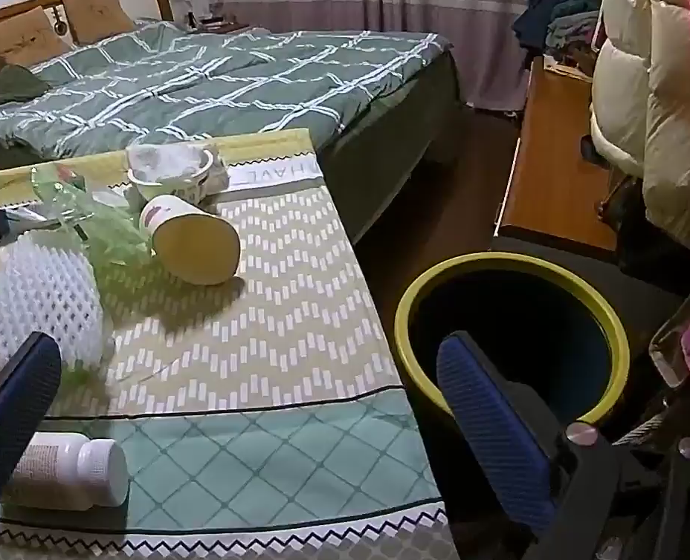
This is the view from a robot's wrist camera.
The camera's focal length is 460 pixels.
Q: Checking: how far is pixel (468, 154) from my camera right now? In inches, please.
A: 94.8 in
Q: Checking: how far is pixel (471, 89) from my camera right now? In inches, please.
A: 111.2 in
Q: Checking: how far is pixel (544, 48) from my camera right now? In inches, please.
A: 77.2 in
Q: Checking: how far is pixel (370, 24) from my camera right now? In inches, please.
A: 114.3 in
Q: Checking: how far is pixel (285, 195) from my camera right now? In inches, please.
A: 19.8 in
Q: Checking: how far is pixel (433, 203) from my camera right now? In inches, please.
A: 79.8 in
